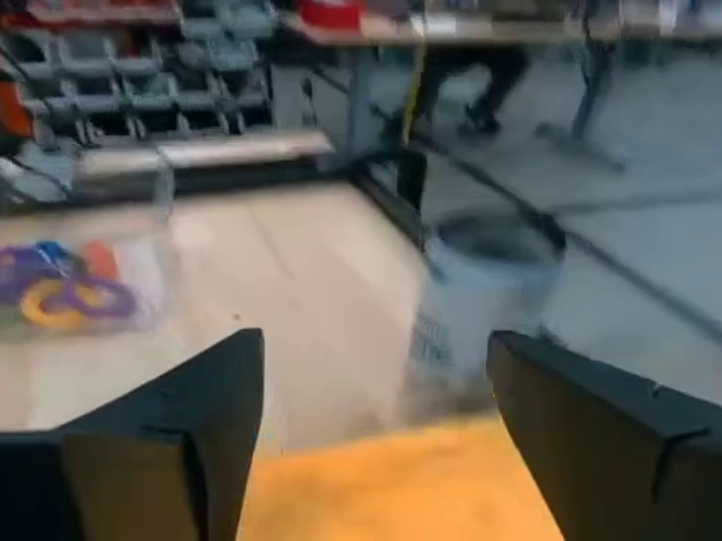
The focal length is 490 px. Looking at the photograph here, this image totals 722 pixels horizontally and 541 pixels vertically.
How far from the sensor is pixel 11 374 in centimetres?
30.8

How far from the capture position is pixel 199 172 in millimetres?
531

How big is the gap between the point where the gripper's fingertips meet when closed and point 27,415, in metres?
0.280

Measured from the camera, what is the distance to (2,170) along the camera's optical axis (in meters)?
0.447

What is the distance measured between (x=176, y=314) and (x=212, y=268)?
6.5 centimetres

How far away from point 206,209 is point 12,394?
25.9cm

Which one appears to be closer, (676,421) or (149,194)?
(676,421)

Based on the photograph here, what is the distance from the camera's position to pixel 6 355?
1.053 ft

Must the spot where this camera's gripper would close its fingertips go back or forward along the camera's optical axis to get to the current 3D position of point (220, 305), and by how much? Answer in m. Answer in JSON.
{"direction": "forward", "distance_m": 0.272}

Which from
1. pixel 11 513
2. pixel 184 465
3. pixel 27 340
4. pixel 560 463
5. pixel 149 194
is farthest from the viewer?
pixel 149 194

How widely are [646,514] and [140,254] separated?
0.436 m

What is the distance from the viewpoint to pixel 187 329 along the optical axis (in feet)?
1.170

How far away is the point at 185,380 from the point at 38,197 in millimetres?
501

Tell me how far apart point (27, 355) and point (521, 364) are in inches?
13.79

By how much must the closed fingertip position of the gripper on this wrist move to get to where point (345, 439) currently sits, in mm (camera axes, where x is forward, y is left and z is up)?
(177, 12, -81)

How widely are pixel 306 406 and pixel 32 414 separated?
0.169 m

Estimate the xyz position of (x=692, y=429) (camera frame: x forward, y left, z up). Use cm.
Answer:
(6.2, -4.0, -1.9)

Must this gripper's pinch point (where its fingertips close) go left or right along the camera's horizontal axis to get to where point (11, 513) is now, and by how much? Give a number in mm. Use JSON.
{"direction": "left", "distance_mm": 28}

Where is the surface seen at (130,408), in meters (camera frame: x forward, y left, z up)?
(0.063, 0.031, -0.018)

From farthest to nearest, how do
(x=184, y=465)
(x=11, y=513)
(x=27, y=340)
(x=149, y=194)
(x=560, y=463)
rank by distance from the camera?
(x=149, y=194), (x=27, y=340), (x=560, y=463), (x=184, y=465), (x=11, y=513)

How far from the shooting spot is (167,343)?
34.5 cm

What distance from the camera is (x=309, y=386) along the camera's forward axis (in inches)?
12.65

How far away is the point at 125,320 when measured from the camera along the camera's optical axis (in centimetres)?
35.9

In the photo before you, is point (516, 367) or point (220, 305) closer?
point (516, 367)

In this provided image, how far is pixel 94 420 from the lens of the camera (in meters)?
0.059

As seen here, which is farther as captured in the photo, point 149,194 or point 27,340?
point 149,194

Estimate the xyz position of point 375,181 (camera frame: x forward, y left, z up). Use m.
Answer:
(0.565, -0.015, 0.103)
